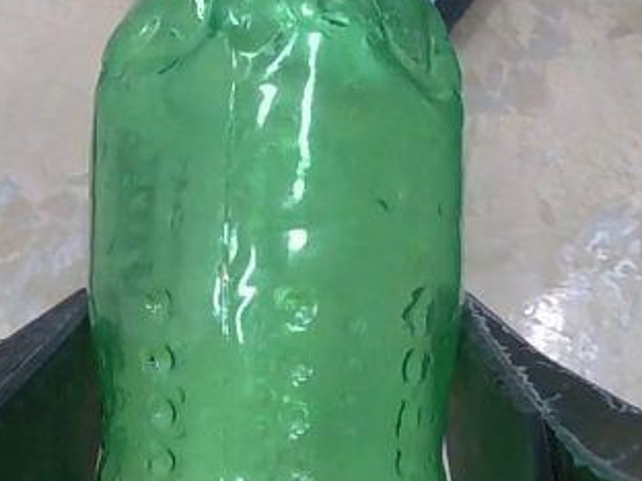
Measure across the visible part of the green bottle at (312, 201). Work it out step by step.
True span ≈ 5.5 cm
Opposite edges: (93, 201), (459, 201)
Apparent span = 459 − 93 = 366 px
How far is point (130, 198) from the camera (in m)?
0.112
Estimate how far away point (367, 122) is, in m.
0.111
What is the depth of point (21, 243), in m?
0.351
